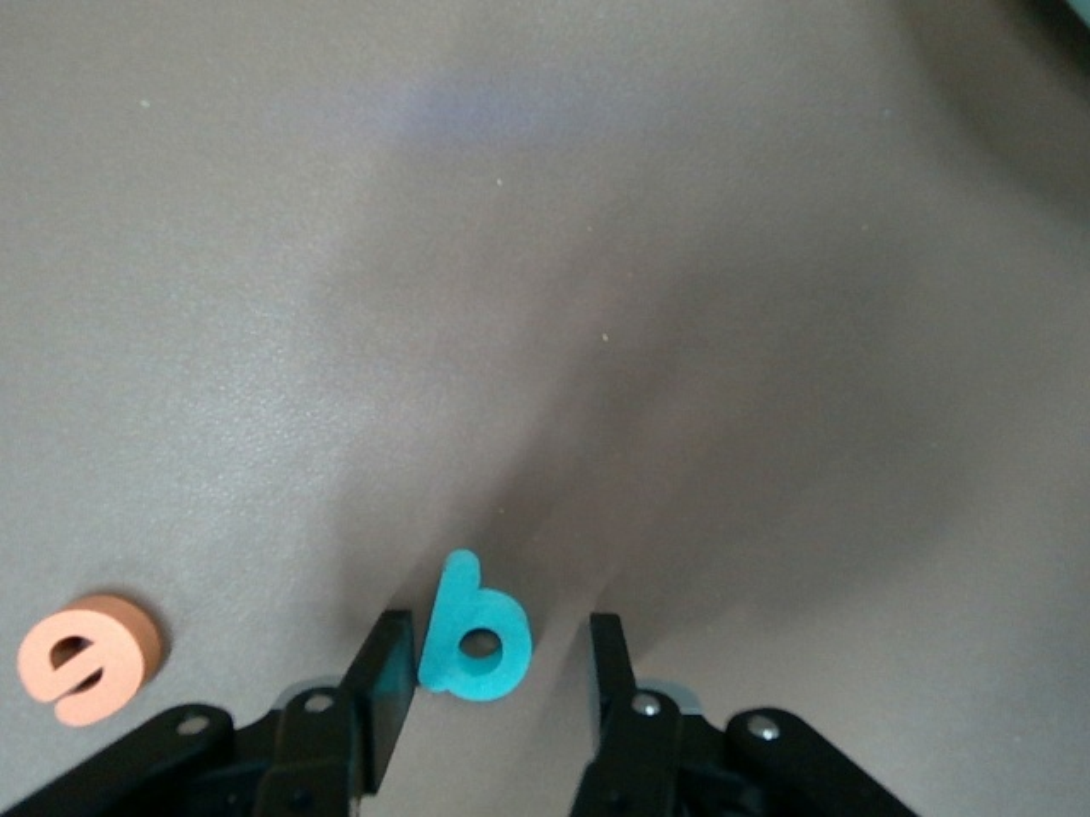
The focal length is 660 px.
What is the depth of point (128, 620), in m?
0.147
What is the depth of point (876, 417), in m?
0.159
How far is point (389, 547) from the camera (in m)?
0.154
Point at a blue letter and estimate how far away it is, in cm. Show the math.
Position in the image: (467, 608)
Opposite edges: (431, 616), (530, 641)
Span in pixels = sqrt((530 - 431)^2 + (641 - 616)^2) = 102 px
Real span ≈ 2.3 cm
Depth = focal length * real span / span in pixels = 660 * 2.3 / 102 = 14.9 cm
